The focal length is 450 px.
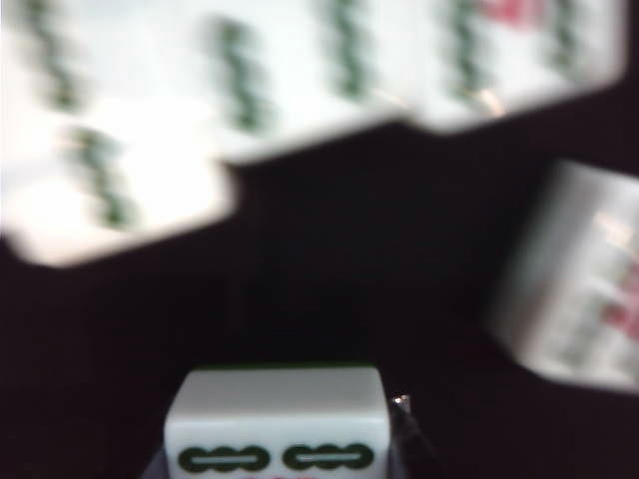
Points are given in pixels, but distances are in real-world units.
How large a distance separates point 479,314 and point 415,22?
0.232ft

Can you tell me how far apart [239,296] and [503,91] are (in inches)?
2.93

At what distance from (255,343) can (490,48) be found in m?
0.085

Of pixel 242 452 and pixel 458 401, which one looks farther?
pixel 458 401

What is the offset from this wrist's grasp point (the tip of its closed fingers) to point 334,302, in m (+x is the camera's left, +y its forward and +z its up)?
(-0.011, 0.015, 0.023)

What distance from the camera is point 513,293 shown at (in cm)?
10.5

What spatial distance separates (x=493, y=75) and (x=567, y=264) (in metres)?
0.042

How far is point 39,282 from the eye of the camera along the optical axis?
10.0cm

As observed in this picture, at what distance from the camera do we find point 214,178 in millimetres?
96

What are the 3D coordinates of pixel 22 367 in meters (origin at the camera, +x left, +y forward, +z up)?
(0.071, 0.105, -0.029)

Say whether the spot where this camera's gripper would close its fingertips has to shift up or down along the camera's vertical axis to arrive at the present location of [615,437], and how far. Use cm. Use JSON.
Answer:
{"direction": "down", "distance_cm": 2.1}

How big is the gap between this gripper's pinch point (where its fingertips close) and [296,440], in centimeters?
0.8

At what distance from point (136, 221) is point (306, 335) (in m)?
0.047

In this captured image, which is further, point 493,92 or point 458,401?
point 458,401

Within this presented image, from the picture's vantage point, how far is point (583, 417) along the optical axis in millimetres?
132

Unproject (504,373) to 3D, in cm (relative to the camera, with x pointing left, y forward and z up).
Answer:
(-4.8, 12.3, -3.6)

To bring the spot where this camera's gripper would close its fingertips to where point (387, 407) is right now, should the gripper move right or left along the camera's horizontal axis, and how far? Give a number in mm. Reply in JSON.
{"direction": "right", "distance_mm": 21}

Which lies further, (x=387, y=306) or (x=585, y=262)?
(x=387, y=306)

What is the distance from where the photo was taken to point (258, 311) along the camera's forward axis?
0.108 meters

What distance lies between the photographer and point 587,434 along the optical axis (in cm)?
13.4

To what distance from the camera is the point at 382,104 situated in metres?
0.095

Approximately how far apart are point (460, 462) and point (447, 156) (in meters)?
0.089

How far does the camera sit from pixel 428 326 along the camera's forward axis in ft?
0.378

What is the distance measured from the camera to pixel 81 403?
0.110 m

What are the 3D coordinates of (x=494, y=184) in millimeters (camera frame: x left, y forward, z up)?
(-38, 105, 13)
